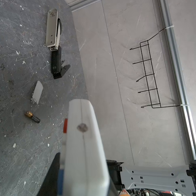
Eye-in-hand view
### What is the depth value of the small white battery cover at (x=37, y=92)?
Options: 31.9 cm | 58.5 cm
31.9 cm

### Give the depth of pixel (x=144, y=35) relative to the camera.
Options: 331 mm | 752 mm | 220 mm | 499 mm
752 mm

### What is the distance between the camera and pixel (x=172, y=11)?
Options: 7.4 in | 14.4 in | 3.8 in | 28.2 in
28.2 in

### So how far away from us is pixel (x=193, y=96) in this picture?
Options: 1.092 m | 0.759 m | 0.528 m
0.759 m

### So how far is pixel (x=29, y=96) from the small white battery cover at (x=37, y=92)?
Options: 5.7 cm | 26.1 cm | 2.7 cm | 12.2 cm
2.7 cm

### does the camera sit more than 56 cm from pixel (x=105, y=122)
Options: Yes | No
Yes

